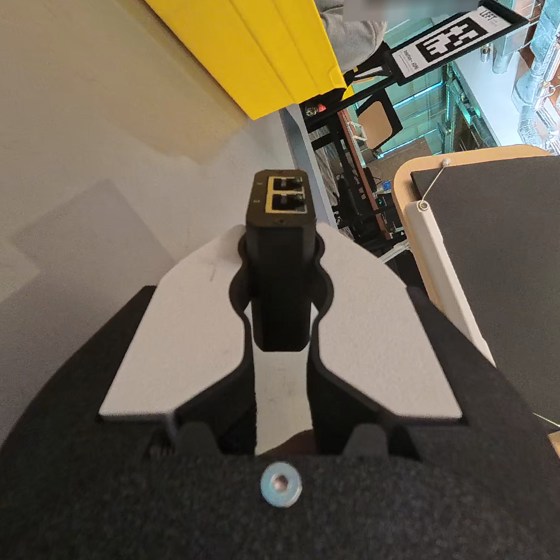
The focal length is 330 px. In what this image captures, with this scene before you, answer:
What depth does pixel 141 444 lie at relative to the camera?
6.0 cm

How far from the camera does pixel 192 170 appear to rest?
0.211 metres

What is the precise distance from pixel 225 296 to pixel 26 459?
0.049 m

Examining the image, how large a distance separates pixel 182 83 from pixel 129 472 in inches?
10.17

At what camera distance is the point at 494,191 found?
1.268ft

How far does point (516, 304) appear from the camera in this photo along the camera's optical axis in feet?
1.131

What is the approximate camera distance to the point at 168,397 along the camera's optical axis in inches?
2.65

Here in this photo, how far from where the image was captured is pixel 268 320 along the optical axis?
0.115 meters

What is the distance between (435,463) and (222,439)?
0.121 meters

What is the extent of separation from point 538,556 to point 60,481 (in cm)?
6.9

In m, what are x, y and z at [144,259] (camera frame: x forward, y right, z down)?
(0.149, -0.060, -0.010)

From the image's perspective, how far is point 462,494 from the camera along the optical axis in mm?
51

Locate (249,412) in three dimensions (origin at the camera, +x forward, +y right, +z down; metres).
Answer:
(0.183, -0.016, 0.069)

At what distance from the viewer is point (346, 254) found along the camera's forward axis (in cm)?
10.7

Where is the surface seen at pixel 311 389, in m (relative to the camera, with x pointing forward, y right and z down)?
(0.081, 0.008, 0.025)

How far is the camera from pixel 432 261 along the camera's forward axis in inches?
13.76

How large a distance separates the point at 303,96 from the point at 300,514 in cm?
33.7
